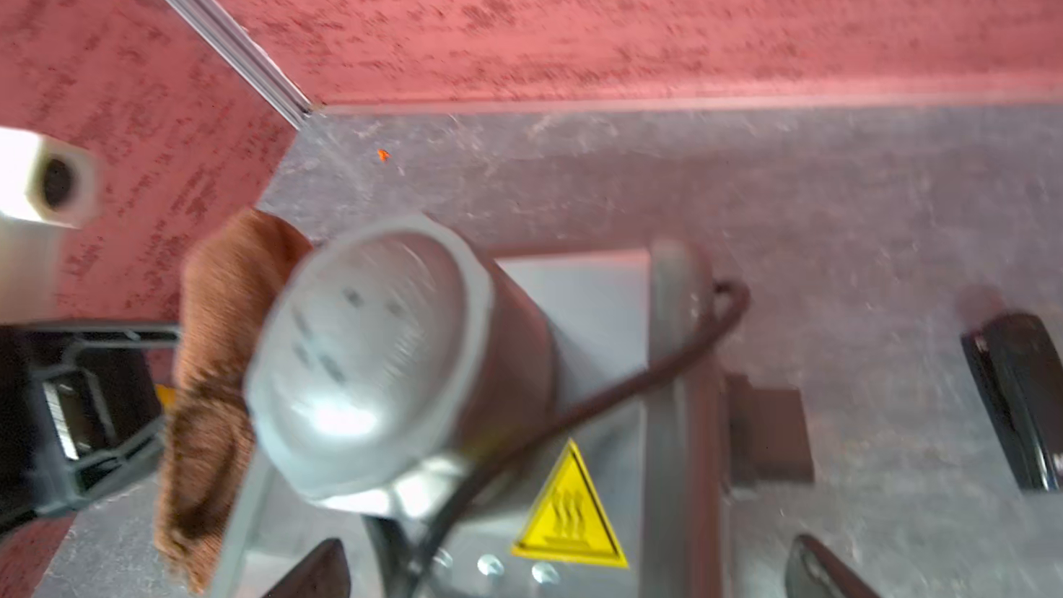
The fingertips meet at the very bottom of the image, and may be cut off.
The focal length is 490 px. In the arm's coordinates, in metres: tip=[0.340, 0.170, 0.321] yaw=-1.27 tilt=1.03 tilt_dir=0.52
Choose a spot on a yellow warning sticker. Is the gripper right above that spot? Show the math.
Yellow warning sticker: pixel (565, 532)
Where the gripper would land: (611, 578)
Error right in the picture: about -0.011 m
Error up in the picture: about 0.011 m
Picture right, in the arm's axes = (cos(yaw), sin(yaw)) = (cos(-1.27), sin(-1.27)) = (0.296, -0.955)
Picture up, in the arm's axes = (-sin(yaw), cos(yaw)) = (0.955, 0.296)
Move = error right * picture right + error up * picture up = -0.011 * (0.296, -0.955) + 0.011 * (0.955, 0.296) = (0.007, 0.014) m
New position = tip + move = (0.340, 0.170) + (0.007, 0.014) = (0.347, 0.184) m
Length of the move = sqrt(0.007^2 + 0.014^2) = 0.016 m
Lined up (within 0.02 m)? 0.016 < 0.02, so yes
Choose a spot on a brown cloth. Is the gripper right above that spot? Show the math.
Brown cloth: pixel (238, 268)
Where the gripper would land: (611, 578)
Error right in the picture: about -0.136 m
Error up in the picture: about 0.099 m
Picture right, in the arm's axes = (cos(yaw), sin(yaw)) = (cos(-1.27), sin(-1.27)) = (0.296, -0.955)
Picture up, in the arm's axes = (-sin(yaw), cos(yaw)) = (0.955, 0.296)
Move = error right * picture right + error up * picture up = -0.136 * (0.296, -0.955) + 0.099 * (0.955, 0.296) = (0.054, 0.159) m
New position = tip + move = (0.340, 0.170) + (0.054, 0.159) = (0.394, 0.329) m
Length of the move = sqrt(0.054^2 + 0.159^2) = 0.168 m
Lined up (within 0.02 m)? 0.168 >= 0.02, so no
